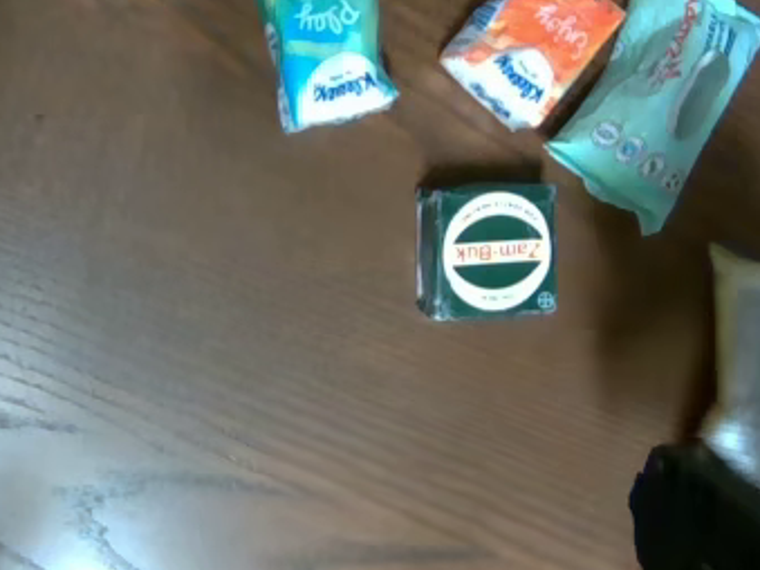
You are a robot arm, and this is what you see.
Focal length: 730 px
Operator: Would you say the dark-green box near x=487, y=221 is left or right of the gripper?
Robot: Right.
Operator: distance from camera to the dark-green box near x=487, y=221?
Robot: Roughly 340 millimetres.
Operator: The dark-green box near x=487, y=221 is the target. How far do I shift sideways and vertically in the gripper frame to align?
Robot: Right 98 millimetres / down 73 millimetres.
